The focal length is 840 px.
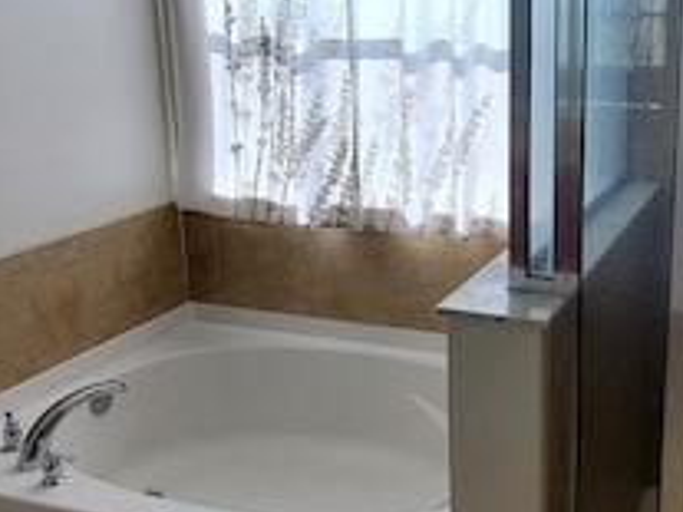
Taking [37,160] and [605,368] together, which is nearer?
[605,368]

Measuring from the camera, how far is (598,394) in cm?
157

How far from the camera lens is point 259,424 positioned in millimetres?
2993

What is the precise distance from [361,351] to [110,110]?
107cm

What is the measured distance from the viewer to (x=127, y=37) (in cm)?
281

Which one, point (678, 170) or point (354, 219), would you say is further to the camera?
point (354, 219)

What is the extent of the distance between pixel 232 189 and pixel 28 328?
0.71 metres

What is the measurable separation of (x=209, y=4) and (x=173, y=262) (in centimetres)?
89

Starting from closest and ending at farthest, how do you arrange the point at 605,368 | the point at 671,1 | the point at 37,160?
the point at 671,1
the point at 605,368
the point at 37,160

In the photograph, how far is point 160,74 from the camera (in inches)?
115

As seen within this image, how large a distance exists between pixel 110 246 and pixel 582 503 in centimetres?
178

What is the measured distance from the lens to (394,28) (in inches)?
96.8

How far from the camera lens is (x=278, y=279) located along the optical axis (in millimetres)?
2976

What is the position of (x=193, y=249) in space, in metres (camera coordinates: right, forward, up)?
(-0.47, 3.13, 0.03)

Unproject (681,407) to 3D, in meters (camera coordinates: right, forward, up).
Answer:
(0.59, 1.38, -0.27)

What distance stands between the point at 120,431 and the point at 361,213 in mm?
958

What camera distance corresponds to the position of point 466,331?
141 cm

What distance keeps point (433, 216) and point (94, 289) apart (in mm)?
1054

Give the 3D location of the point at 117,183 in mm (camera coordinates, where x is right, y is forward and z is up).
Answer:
(-652, 2858, 239)

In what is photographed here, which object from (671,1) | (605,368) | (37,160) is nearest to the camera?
(671,1)

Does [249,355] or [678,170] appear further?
[249,355]

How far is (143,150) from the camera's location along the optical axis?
9.61 ft

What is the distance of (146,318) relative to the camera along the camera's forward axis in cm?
303
